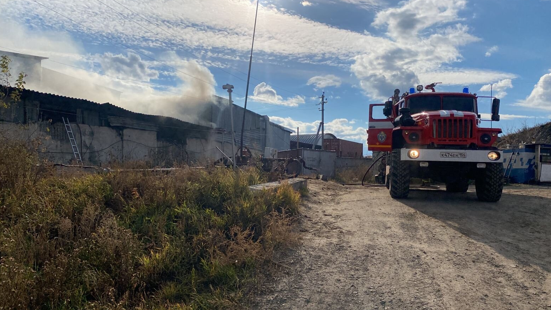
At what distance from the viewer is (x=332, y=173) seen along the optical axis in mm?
22090

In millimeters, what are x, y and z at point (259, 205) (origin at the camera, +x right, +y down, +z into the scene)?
(-259, 806, 5270)

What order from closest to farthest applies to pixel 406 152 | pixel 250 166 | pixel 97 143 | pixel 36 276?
pixel 36 276 → pixel 406 152 → pixel 250 166 → pixel 97 143

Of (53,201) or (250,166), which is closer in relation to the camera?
(53,201)

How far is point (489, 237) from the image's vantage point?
503 centimetres

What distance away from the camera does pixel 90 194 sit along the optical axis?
5.34 metres

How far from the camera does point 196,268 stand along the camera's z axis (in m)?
4.14

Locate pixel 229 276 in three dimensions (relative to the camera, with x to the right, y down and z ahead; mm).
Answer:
(-526, 1385, 3795)

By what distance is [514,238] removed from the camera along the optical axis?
5008 mm

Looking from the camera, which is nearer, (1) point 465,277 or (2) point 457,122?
(1) point 465,277

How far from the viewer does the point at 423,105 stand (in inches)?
350

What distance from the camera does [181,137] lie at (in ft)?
66.2

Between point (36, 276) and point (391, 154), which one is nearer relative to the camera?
point (36, 276)

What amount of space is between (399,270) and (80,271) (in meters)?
3.68

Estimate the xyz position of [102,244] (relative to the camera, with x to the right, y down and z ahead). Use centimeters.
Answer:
(-208, 107, 397)

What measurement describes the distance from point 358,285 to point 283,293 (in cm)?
83

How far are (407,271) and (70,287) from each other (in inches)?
148

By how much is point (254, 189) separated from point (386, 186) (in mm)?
6280

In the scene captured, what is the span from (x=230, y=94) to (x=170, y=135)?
8897mm

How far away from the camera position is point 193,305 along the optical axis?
339 centimetres

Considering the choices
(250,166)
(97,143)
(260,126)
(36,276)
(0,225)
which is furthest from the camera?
(260,126)

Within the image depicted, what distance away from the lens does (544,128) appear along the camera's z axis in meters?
17.7

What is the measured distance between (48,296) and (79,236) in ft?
3.71
